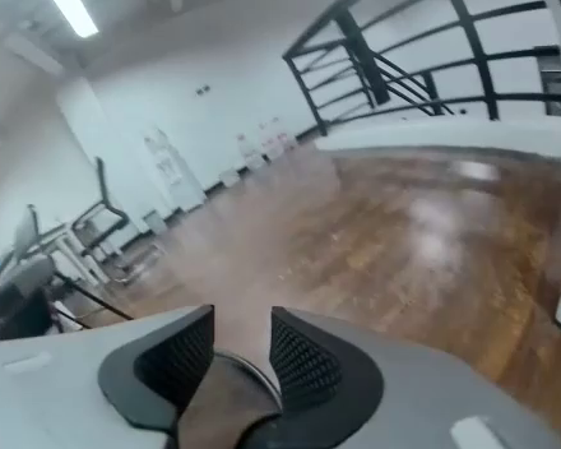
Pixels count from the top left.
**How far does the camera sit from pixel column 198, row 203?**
approx. 238.2 centimeters

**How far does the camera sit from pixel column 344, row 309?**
approx. 48.0 centimeters

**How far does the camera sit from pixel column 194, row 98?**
approx. 222.0 centimeters

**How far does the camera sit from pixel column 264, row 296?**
approx. 63.7 centimeters

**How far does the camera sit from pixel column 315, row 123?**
approx. 315.6 centimeters

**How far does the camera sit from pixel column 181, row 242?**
approx. 146.4 centimeters

